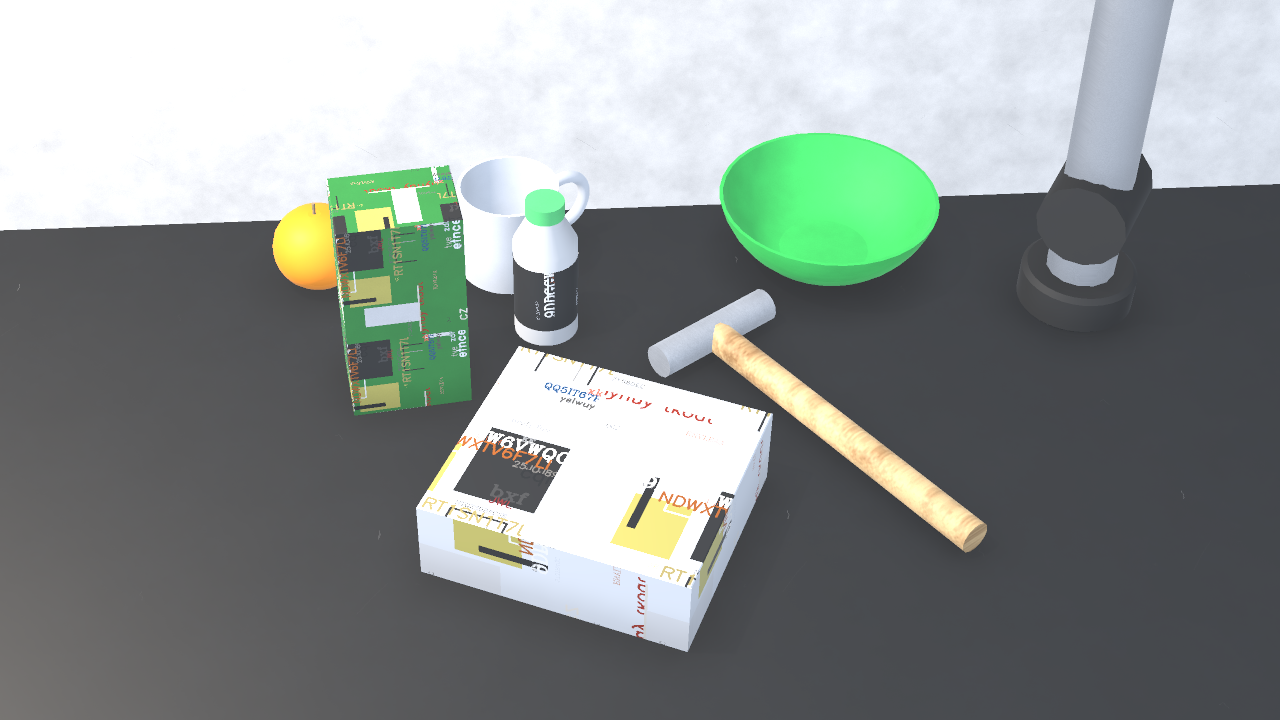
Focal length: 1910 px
**Question:** Would you say the surface at (273, 96) is behind the box @ (401, 288), depth-wise, from the camera's view?
**Answer:** yes

**Question:** Find the depth of the bottle @ (545, 271). Report lengths in meters.
**Answer:** about 1.45 metres

**Question:** Estimate the camera's range to the surface at (690, 499). Report lengths in meters.
**Answer:** about 1.29 metres

**Question:** Which one's further back, the surface at (543, 513) or the mug @ (504, 196)?
**Answer:** the mug @ (504, 196)

**Question:** Camera-to-hammer @ (812, 411) range (meters)?
**Answer:** about 1.42 metres

**Question:** what is distance of the surface at (883, 227) to the camera
Report lengths in meters.
**Answer:** about 1.60 metres

